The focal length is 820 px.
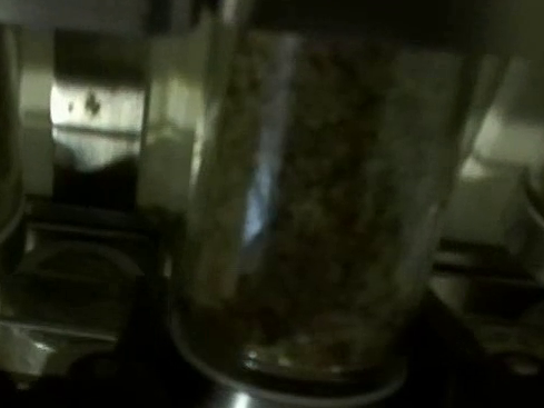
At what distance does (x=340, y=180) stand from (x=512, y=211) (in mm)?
94

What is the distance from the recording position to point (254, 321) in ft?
0.44

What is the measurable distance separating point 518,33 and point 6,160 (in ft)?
0.30

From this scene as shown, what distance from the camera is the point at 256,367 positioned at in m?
0.14

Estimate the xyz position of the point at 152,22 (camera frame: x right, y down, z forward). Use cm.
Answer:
(-1.6, -2.4, 10.6)

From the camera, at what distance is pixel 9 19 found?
0.345ft

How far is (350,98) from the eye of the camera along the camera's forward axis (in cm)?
11.6

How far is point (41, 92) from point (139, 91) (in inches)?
1.02

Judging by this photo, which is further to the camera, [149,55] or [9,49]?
[149,55]

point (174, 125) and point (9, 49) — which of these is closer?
point (9, 49)

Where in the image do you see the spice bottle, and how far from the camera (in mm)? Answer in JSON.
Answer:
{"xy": [317, 206], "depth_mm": 123}

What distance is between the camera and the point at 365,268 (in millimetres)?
130

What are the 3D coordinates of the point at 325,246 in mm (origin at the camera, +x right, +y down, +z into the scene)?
(8, 6, 127)

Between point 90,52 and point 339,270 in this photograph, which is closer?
point 339,270

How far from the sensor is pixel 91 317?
0.21m

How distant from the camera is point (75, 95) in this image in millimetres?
209

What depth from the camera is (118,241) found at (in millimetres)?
233
